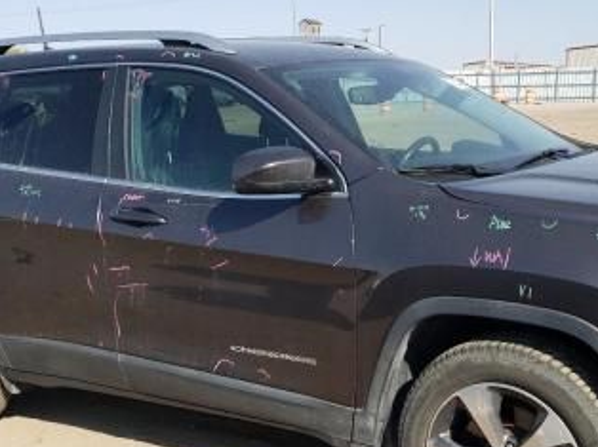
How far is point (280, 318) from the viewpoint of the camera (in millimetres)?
3562

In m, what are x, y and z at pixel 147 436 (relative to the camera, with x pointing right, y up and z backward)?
(-0.73, -1.03, -4.73)

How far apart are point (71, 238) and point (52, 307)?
1.15 ft

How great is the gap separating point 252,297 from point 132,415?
174cm

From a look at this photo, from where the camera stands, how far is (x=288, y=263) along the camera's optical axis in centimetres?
351

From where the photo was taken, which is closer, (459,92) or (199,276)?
(199,276)

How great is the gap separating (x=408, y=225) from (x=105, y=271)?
1.41m

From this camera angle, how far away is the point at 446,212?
10.6 ft

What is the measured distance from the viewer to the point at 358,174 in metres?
3.46

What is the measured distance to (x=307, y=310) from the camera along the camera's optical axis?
3.49 metres

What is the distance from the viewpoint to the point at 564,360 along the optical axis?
3040 mm

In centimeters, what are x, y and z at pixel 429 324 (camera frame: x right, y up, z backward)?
(45, -35, -328)

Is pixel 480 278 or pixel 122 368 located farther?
pixel 122 368

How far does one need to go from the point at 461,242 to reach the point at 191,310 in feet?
3.90

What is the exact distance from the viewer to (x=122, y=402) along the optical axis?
209 inches

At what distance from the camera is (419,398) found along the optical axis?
326 centimetres

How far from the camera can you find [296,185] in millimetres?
3437

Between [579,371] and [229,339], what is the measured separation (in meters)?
1.36

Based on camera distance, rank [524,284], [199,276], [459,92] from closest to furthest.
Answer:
[524,284], [199,276], [459,92]

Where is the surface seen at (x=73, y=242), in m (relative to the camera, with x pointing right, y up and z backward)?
(-0.94, -0.08, -4.16)

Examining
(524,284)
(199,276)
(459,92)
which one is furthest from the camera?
(459,92)

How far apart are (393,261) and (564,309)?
62 cm

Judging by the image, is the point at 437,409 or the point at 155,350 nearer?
the point at 437,409
